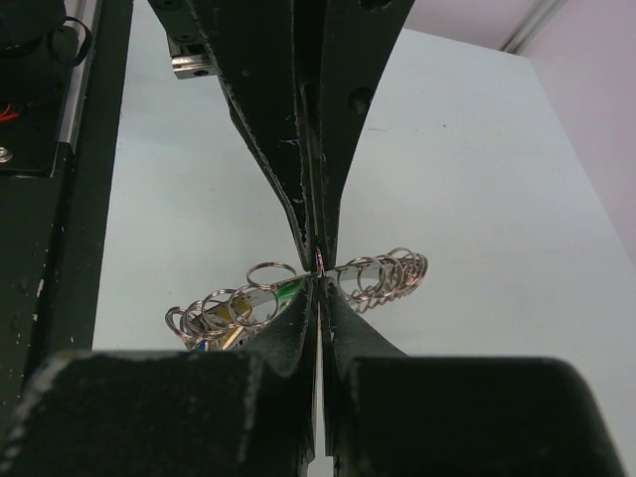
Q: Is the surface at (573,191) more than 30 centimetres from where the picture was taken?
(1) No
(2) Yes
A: 2
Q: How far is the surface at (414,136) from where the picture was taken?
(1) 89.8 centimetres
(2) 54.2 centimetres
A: 2
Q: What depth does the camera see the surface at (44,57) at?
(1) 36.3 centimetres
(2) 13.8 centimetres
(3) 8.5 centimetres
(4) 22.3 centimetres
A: 1
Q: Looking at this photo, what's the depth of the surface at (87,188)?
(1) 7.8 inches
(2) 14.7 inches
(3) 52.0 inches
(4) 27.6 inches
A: 2
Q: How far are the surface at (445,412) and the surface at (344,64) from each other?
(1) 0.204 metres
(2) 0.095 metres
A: 2
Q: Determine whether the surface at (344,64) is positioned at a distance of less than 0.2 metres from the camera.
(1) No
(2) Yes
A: 2
